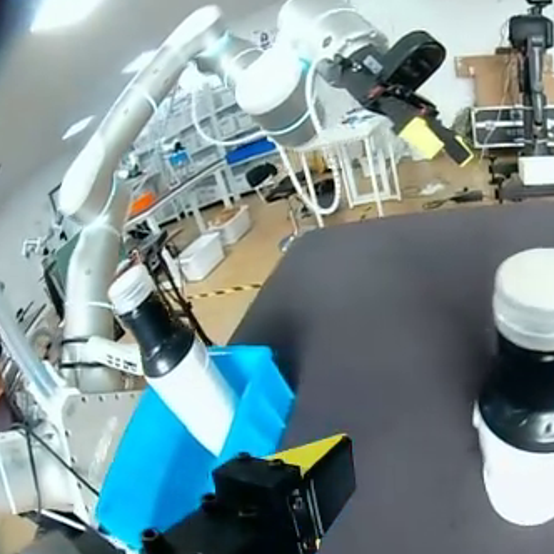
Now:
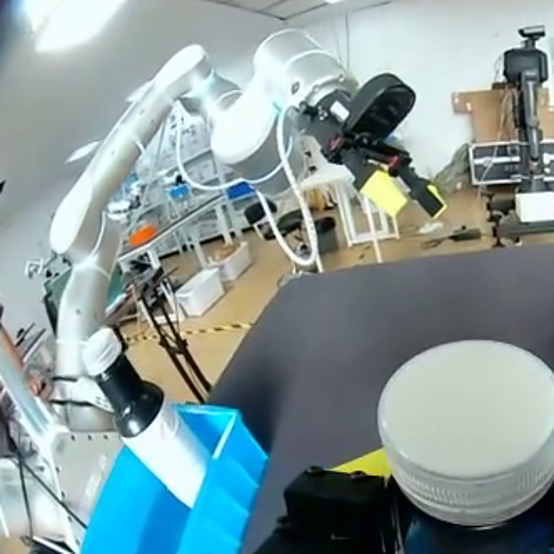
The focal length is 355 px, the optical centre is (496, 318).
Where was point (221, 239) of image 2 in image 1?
[220, 204]
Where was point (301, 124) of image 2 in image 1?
[331, 76]
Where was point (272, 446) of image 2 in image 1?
[298, 387]
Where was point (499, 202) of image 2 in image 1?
[502, 165]
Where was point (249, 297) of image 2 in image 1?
[250, 260]
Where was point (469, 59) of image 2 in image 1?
[473, 24]
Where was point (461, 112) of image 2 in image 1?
[463, 76]
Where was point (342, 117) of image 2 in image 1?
[376, 70]
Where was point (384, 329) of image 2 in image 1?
[406, 274]
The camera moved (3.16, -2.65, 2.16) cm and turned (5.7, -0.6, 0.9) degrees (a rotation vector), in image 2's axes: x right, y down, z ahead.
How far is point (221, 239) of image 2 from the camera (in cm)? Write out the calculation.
Match in image 1: (220, 204)
Lens distortion: too large to triangulate
Estimated depth ≈ 347.0 cm
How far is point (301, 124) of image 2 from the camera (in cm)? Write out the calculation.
Match in image 1: (331, 76)
Lens distortion: too large to triangulate
Estimated depth ≈ 33.0 cm
